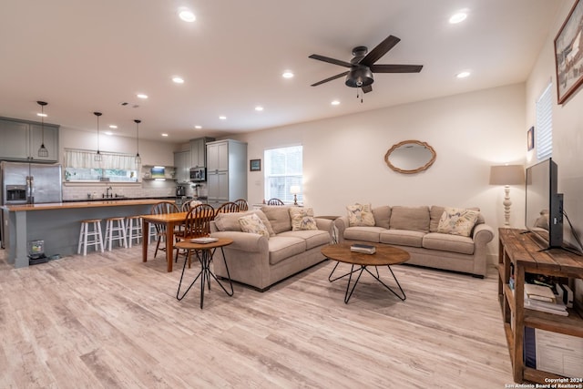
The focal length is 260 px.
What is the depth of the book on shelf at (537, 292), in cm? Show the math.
Edges: (524, 289), (555, 296)
True span: about 21.2 cm
Span in the image = sqrt((555 - 524)^2 + (296 - 289)^2) = 32 px
Depth = focal length * true span / span in the image = 260 * 21.2 / 32 = 172.2 cm
